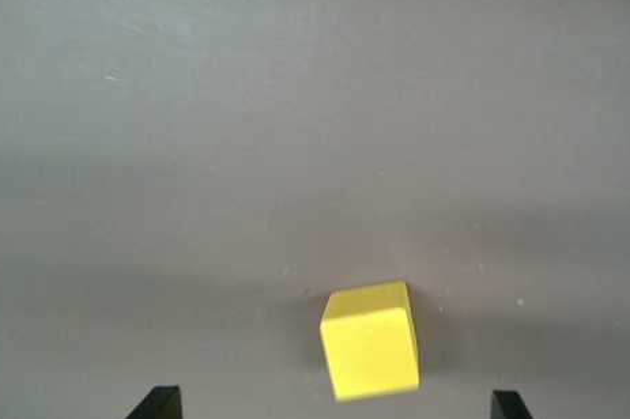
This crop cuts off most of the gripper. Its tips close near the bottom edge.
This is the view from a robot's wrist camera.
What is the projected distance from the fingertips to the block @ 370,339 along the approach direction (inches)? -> 5.1
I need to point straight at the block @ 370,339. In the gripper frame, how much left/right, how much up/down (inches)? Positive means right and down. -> 0.4, 1.1
